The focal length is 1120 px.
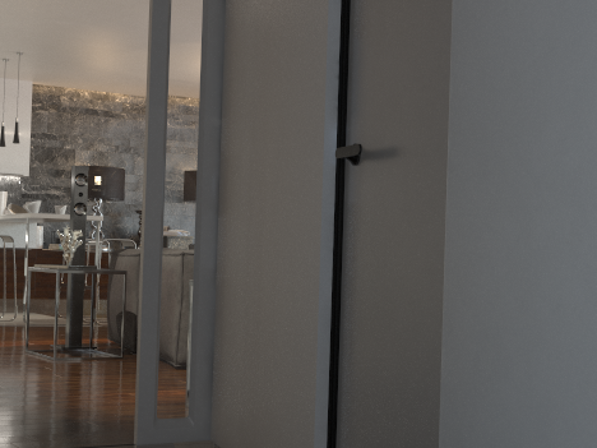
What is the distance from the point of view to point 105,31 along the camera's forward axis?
943 centimetres

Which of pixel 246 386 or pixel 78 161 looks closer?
pixel 246 386

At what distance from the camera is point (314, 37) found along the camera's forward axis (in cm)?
324

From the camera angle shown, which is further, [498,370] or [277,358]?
[277,358]

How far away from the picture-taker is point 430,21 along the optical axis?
2.65 m

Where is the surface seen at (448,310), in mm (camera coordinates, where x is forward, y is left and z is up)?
(1984, -267, -155)

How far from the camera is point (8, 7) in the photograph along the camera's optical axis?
866cm

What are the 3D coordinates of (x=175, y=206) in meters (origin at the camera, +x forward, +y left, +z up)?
(4.09, 0.44, 0.06)

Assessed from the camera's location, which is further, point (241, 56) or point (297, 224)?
point (241, 56)

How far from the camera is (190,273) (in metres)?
4.12

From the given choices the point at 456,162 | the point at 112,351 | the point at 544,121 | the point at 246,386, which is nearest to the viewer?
the point at 544,121

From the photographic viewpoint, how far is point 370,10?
2.99 metres

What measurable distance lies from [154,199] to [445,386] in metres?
2.23

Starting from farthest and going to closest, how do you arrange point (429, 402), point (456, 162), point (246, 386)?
point (246, 386) > point (429, 402) > point (456, 162)

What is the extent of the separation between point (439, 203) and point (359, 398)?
66cm

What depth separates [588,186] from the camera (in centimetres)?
159

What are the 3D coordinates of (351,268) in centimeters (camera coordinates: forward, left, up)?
(304, -15, -12)

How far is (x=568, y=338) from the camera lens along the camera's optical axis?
5.33ft

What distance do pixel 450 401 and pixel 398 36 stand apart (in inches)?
45.7

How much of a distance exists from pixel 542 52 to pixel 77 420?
3263mm

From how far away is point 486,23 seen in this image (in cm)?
190

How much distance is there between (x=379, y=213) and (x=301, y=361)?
1.91 feet

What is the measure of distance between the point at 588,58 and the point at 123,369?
208 inches
